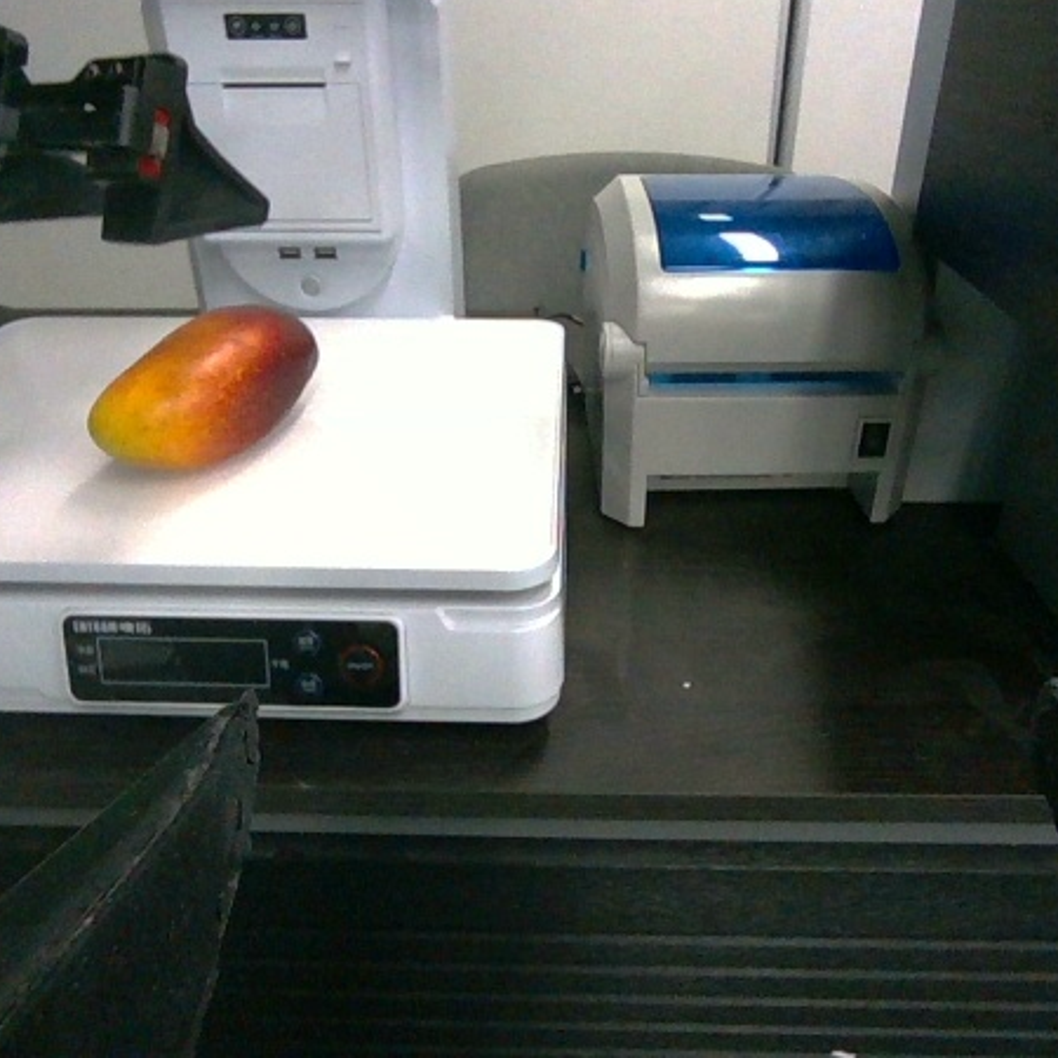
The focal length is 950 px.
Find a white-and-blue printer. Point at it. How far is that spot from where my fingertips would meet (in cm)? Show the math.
Where the fingertips would meet: pixel (628, 728), depth: about 10.1 cm
White-and-blue printer: pixel (753, 342), depth: about 48.8 cm
Forward = object depth - fingertip depth = 48.8 - 10.1 = 38.7 cm
Right of the fingertips: about 9.9 cm
Down from the fingertips: about -11.2 cm
Total distance = sqrt(forward^2 + right^2 + down^2) = sqrt(38.7^2 + 9.9^2 + (-11.2)^2) = 41.5 cm
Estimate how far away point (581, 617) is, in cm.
47.6
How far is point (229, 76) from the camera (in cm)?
56.0
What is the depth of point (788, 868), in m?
0.398
